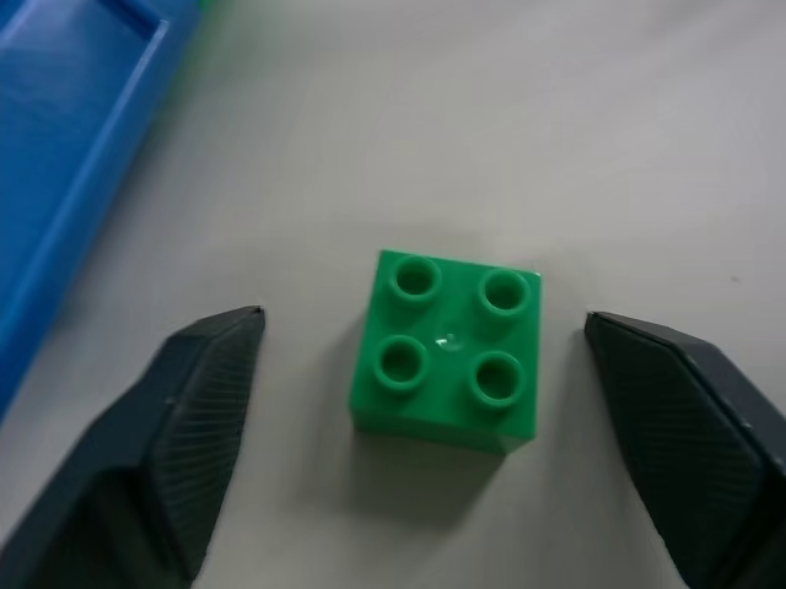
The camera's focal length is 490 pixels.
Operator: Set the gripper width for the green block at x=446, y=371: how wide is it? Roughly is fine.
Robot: The green block at x=446, y=371 has a width of 3 cm.
